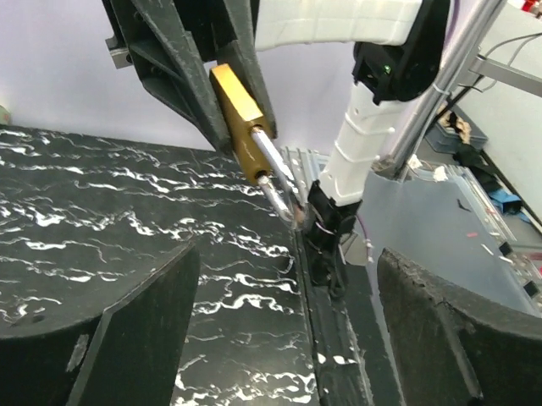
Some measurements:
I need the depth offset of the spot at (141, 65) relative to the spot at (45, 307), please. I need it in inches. My estimate is -11.8 inches.
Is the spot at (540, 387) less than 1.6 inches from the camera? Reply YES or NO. NO
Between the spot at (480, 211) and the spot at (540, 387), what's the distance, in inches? Somewhere around 39.3 inches.
